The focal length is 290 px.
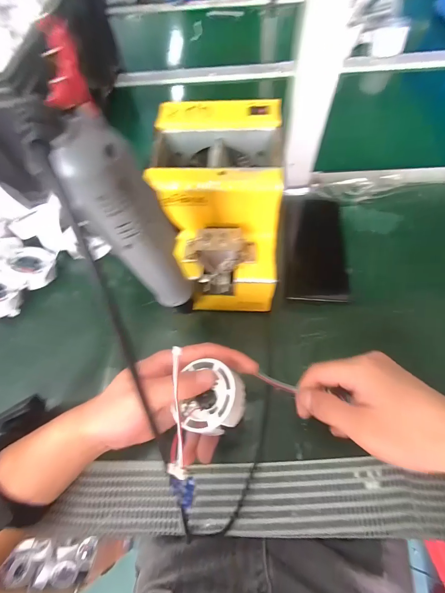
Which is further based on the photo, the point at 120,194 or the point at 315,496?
the point at 315,496

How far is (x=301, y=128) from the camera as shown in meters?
0.346

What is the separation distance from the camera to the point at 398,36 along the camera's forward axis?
22.60 inches

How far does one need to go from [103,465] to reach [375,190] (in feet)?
1.577

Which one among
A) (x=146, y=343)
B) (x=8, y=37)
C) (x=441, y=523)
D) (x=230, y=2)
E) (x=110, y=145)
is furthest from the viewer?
(x=230, y=2)

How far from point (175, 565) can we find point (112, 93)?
32.48 inches

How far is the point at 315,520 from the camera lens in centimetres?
26.3

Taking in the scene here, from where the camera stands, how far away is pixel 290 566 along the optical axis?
351 millimetres

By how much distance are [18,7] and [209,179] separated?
546mm

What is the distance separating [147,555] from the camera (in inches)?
16.45

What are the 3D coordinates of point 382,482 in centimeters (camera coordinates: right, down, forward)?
(14.6, 16.9, 26.3)

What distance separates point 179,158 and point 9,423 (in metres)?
0.312

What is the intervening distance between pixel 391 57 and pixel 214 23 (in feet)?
1.564

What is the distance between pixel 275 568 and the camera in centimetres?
35.2

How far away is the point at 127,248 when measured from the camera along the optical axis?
0.173 meters

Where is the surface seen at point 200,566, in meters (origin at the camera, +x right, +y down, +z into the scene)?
(-0.028, 0.347, 0.370)

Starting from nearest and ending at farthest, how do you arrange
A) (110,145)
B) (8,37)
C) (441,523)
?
(110,145), (441,523), (8,37)

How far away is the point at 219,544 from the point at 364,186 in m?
0.524

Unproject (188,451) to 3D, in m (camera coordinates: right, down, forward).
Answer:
(-0.027, 0.121, 0.226)

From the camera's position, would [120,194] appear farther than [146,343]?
No

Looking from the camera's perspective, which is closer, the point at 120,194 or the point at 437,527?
the point at 120,194

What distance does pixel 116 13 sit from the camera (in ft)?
2.557

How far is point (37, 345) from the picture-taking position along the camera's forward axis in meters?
0.359
